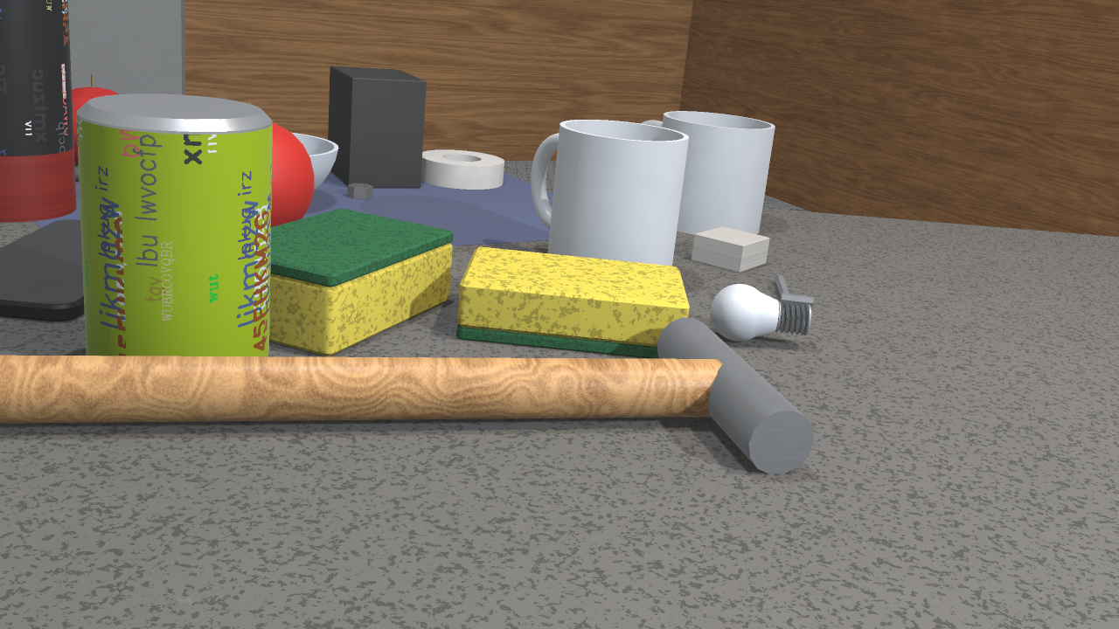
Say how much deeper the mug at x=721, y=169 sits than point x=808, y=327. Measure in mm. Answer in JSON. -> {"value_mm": 221}
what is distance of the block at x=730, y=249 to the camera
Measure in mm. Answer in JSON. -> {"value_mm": 704}
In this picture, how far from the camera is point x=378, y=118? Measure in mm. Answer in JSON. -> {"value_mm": 828}
